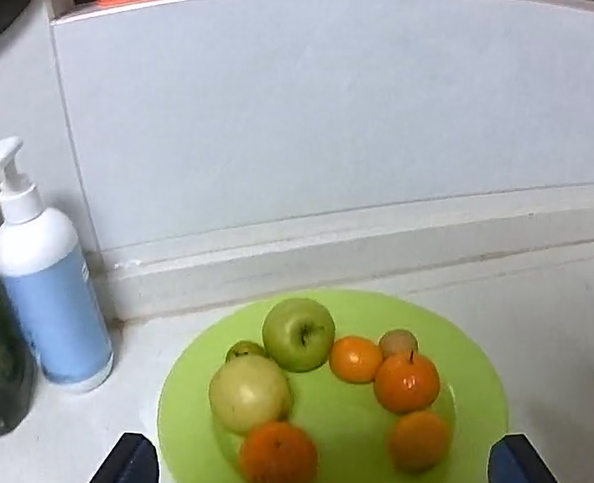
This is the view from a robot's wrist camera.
**Question:** What's the depth to pixel (85, 443) (centimeters)? Digits only.
**Answer:** 30.7

**Question:** What's the depth to pixel (254, 293) (centimeters)? Digits only.
**Answer:** 43.3

**Question:** What's the depth to pixel (85, 9) (centimeters)? Digits only.
**Answer:** 32.1

**Question:** What's the depth to pixel (325, 477) (centimeters)? Digits only.
**Answer:** 27.4

**Question:** What's the depth to pixel (483, 76) (centimeters)? Digits only.
**Answer:** 39.8

**Question:** What's the depth to pixel (75, 301) (centimeters)? Digits only.
**Answer:** 31.4

